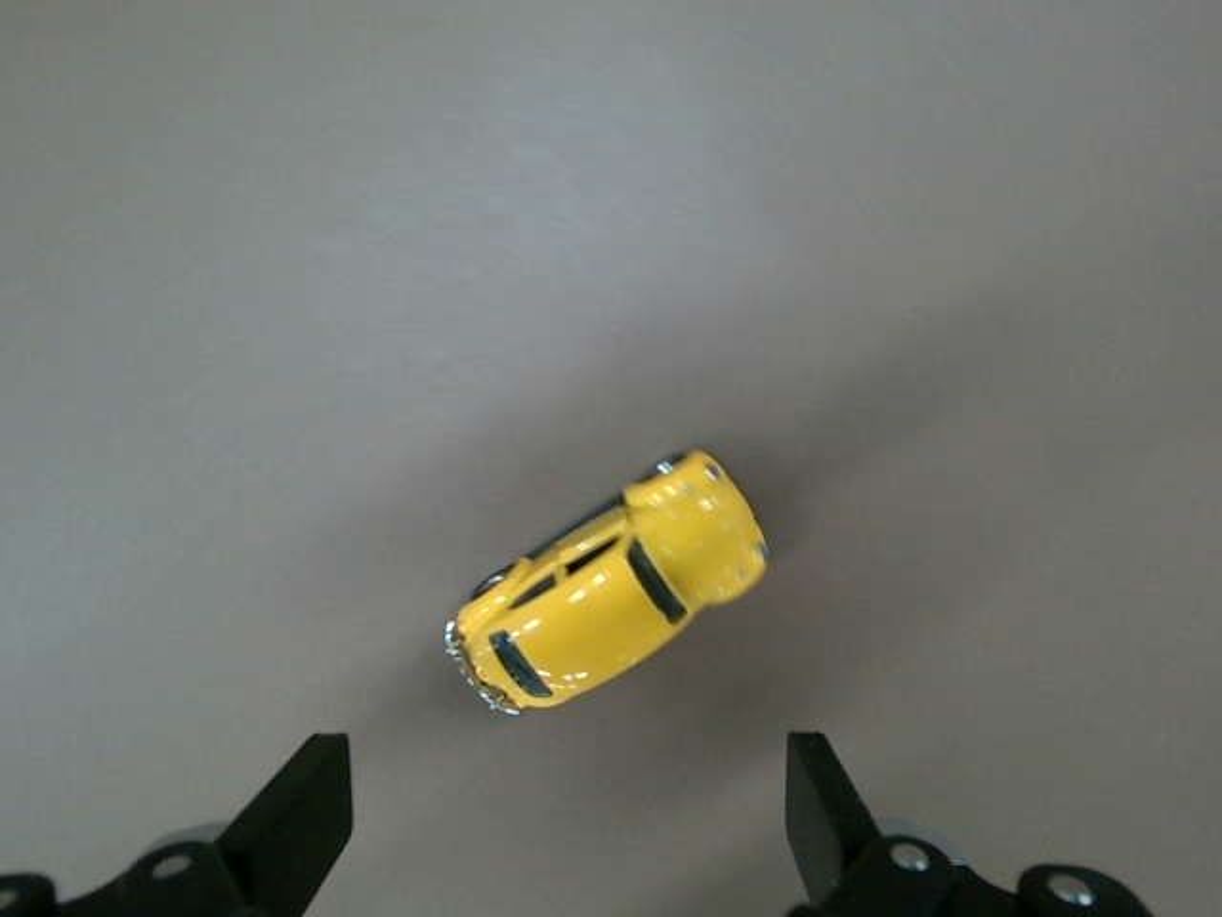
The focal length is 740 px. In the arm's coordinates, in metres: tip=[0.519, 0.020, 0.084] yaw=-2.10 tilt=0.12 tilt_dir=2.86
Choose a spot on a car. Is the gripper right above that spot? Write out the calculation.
Car: at (608, 581)
Where the gripper would land: (576, 630)
Gap right in the picture ≈ 0.010 m
Gap up in the picture ≈ 0.015 m
Picture right, in the arm's axes = (cos(yaw), sin(yaw)) = (cos(-2.10), sin(-2.10)) = (-0.505, -0.863)
Picture up, in the arm's axes = (-sin(yaw), cos(yaw)) = (0.863, -0.505)
Move = gap right × picture right + gap up × picture up = 0.010 × (-0.505, -0.863) + 0.015 × (0.863, -0.505) = (0.008, -0.016) m
Target = tip + move = (0.519, 0.020) + (0.008, -0.016) = (0.527, 0.004) m
Length of the move = √(0.008² + (-0.016)²) = 0.018 m
Lined up (within 0.02 m)? 0.018 < 0.02, so yes
